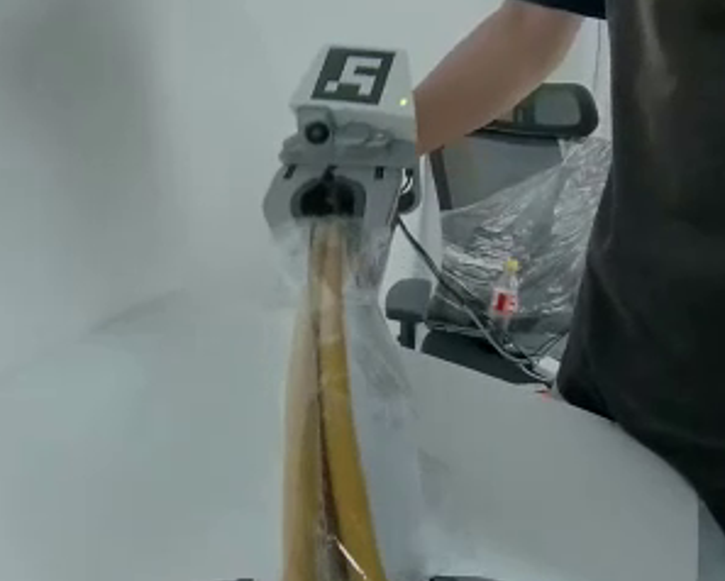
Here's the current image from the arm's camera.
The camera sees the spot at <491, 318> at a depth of 95.1 centimetres.
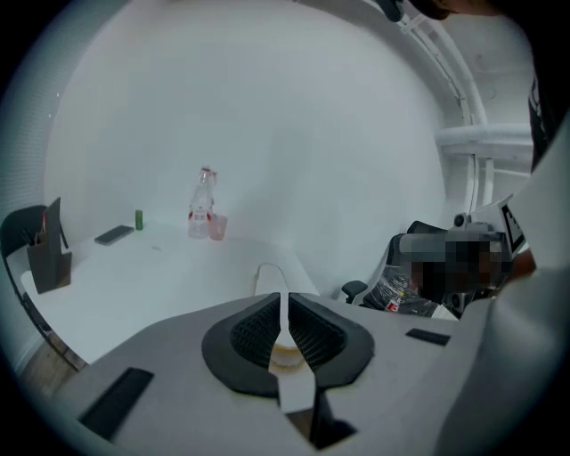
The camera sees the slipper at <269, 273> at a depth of 37.8 centimetres.
